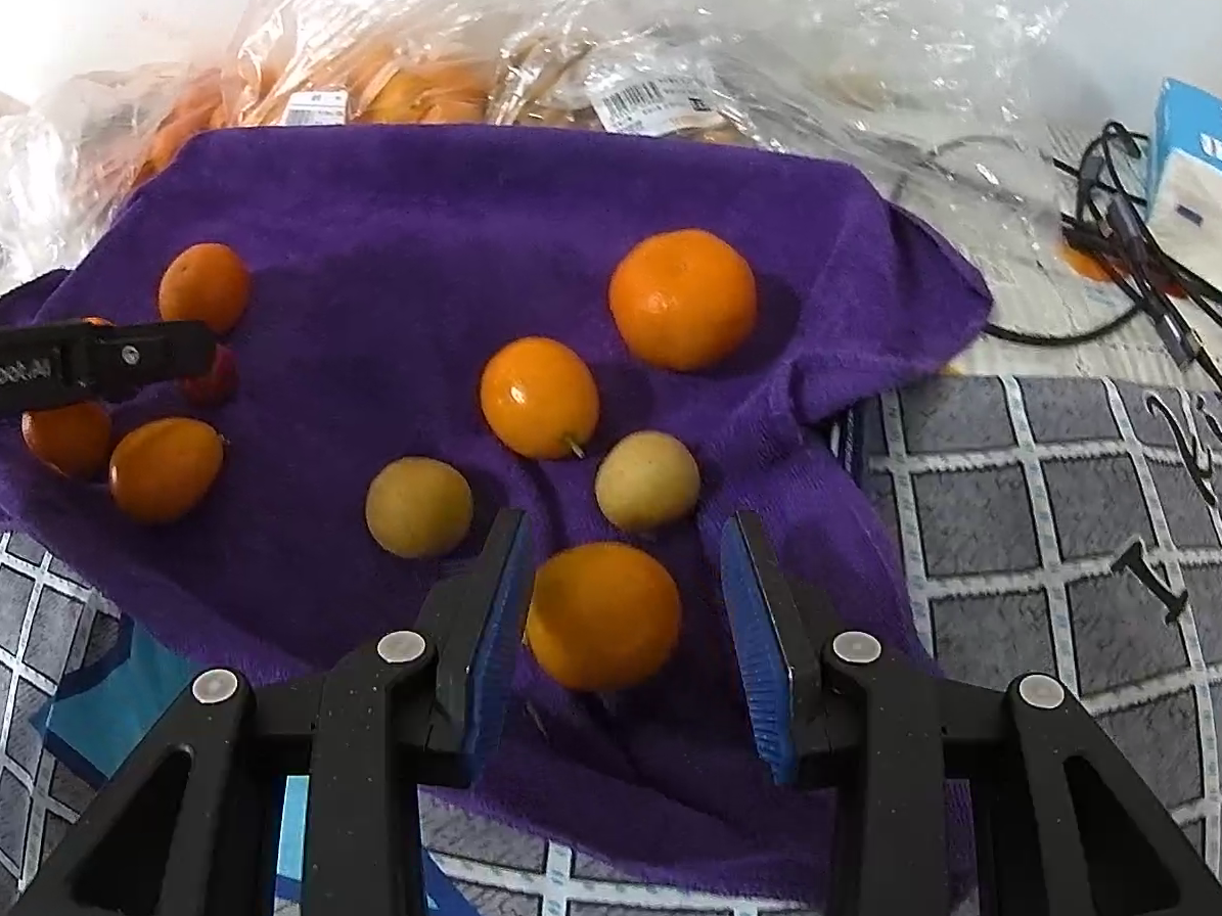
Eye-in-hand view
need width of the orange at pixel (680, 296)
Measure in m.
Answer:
0.041 m
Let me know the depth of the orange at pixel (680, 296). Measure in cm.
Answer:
16.8 cm
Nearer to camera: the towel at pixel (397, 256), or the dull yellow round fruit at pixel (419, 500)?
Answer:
the dull yellow round fruit
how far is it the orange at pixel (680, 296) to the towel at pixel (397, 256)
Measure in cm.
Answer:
12.6 cm
